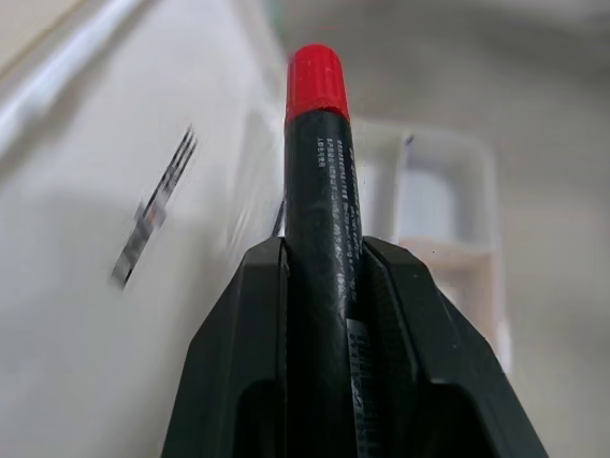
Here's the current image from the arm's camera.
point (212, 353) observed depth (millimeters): 62
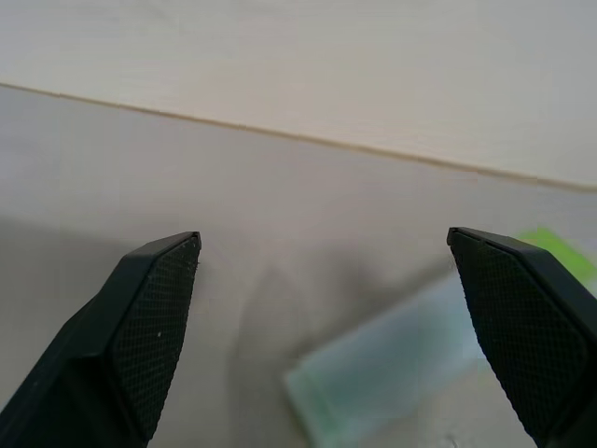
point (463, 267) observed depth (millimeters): 94
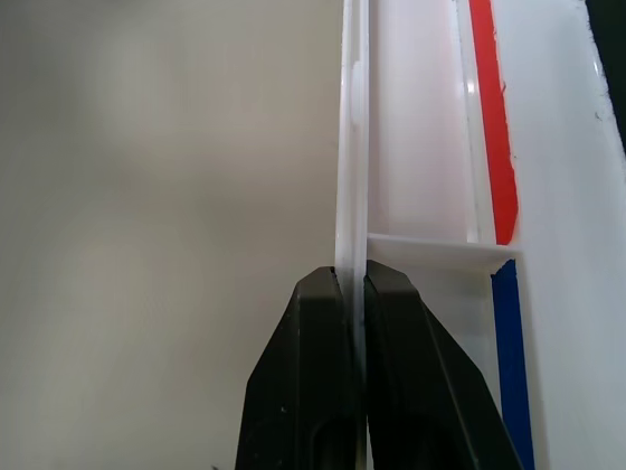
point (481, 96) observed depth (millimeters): 130
